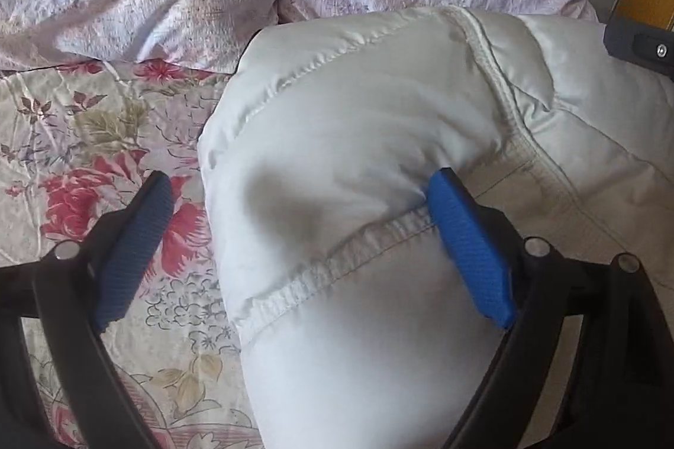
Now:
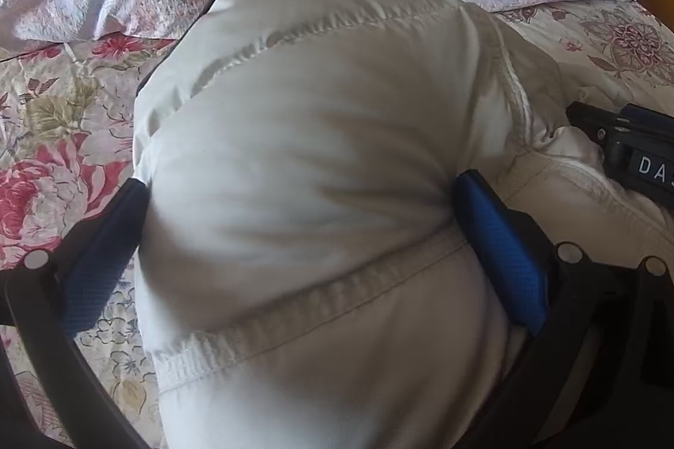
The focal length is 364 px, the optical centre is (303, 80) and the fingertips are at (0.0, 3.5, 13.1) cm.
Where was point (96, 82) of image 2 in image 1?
[146, 104]
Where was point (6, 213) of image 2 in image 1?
[67, 216]
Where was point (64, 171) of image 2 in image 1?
[125, 182]
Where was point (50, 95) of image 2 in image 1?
[100, 110]
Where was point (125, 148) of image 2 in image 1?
[184, 166]
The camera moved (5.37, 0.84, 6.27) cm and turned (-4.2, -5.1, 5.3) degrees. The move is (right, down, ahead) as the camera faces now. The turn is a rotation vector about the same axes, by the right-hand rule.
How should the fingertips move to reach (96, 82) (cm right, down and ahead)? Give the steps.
Same point in image 1: (146, 104)
Lens distortion: too large to triangulate
Depth by eye: about 26.1 cm
Right of the camera: about -16.7 cm
Down from the camera: about 0.1 cm
From the fingertips = (right, down, depth) - fingertips = (-16.7, 0.1, 26.1) - (0.0, 3.5, 13.1) = (-16.7, -3.4, 13.0) cm
Between the fingers? no
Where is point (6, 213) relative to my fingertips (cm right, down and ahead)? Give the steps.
Same point in image 1: (67, 216)
Lens distortion: too large to triangulate
Depth by eye: about 16.7 cm
Right of the camera: about -19.5 cm
Down from the camera: about 8.7 cm
From the fingertips = (right, down, depth) - fingertips = (-19.5, 8.7, 16.7) - (0.0, 3.5, 13.1) = (-19.5, 5.2, 3.6) cm
Between the fingers? no
